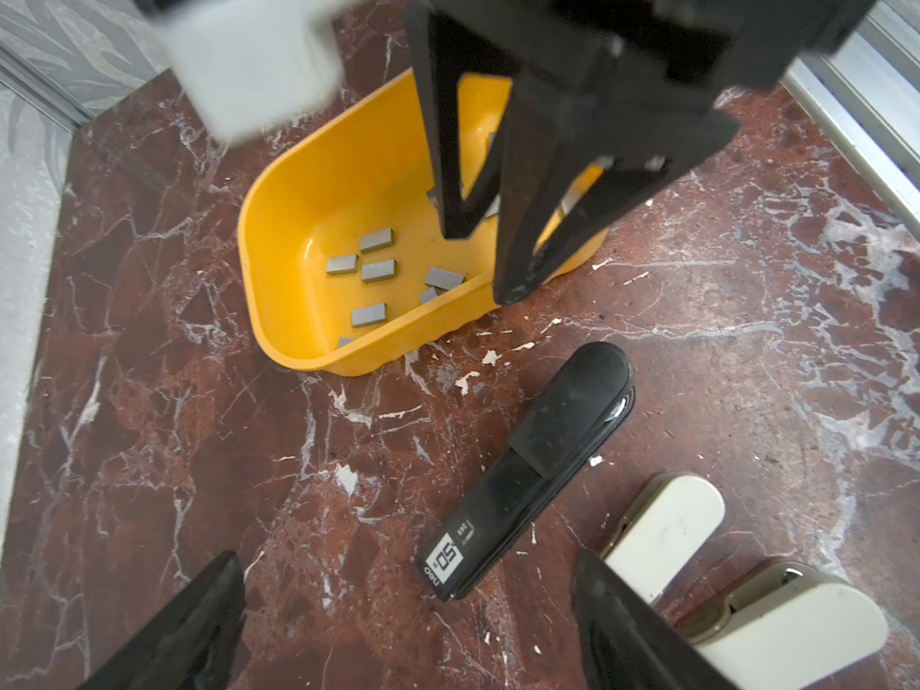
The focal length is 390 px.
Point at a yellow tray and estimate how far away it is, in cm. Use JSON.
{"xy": [285, 242], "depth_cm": 31.7}
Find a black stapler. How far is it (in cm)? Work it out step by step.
Pixel: (533, 466)
Edges: (430, 583), (625, 355)
Size in pixels = √((625 − 430)² + (583 − 355)²) = 300 px
True size ≈ 14.1 cm
Depth = focal length × true size / size in pixels = 390 × 14.1 / 300 = 18.3 cm
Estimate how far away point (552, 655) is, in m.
0.202
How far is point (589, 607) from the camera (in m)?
0.083
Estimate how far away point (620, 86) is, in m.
0.080
